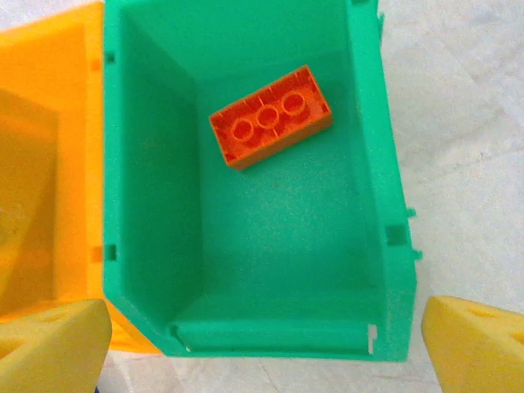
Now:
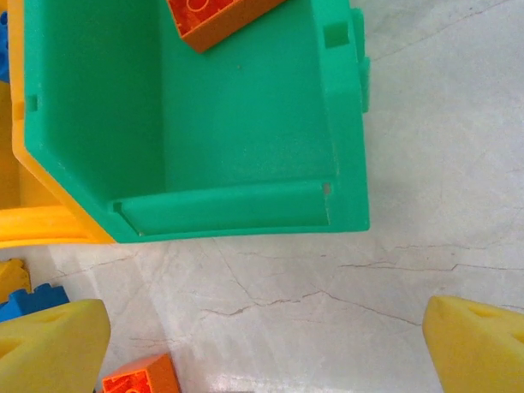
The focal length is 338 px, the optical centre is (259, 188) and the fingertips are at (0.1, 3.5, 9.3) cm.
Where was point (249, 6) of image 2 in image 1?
[289, 140]
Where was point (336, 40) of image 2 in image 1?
[395, 239]
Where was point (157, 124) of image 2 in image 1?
[197, 234]
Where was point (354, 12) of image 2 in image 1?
[408, 212]
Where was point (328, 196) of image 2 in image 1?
[373, 337]
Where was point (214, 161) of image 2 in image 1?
[250, 272]
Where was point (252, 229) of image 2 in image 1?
[298, 353]
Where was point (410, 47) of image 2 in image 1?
[431, 182]
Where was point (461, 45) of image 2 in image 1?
[475, 185]
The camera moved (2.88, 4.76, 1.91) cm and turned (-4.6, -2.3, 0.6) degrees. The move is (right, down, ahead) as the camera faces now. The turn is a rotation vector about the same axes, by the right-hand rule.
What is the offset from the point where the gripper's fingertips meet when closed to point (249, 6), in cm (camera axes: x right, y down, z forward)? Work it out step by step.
Match in image 1: (289, 140)
Lens distortion: small
With the camera's turn undone = (289, 140) rotated by (4.6, 2.3, -0.6) degrees = (303, 111)
Disparity in y = 111 − 6 = 105 px
Pixels from centre = 111 − 188 = -77 px
Depth = (focal length × move down − pixels from centre × move ahead) ÷ disparity = (338 × 4.76 − (-77) × 1.91) ÷ 105 = (1608.88 − (-147.07)) ÷ 105 = 1755.95 ÷ 105 = 16.7 cm
Right of the camera ≈ -0.5 cm
Down from the camera ≈ -9.1 cm
Offset = (right, down, depth) − fingertips = (-0.5, -9.1, 16.7) − (0.1, 3.5, 9.3) = (-0.6, -12.6, 7.4) cm
Would closing now pinch that exact spot? no
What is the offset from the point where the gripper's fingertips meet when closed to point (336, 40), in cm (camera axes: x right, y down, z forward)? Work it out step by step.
Match in image 1: (395, 239)
Lens distortion: small
With the camera's turn undone = (395, 239) rotated by (4.6, 2.3, -0.6) degrees = (410, 211)
Disparity in y = 211 − 40 = 171 px
Pixels from centre = 211 − 188 = 23 px
Depth = (focal length × move down − pixels from centre × move ahead) ÷ disparity = (338 × 4.76 − 23 × 1.91) ÷ 171 = (1608.88 − 43.93) ÷ 171 = 1564.95 ÷ 171 = 9.2 cm
Right of the camera = (x − centre x) × depth ÷ focal length = (336 − 259) × 9.2 ÷ 338 = 2.1 cm
Down from the camera = (y − centre y) × depth ÷ focal length = (40 − 188) × 9.2 ÷ 338 = -4.0 cm
Offset = (right, down, depth) − fingertips = (2.1, -4.0, 9.2) − (0.1, 3.5, 9.3) = (2.0, -7.5, -0.1) cm
Would closing now pinch that exact spot? no
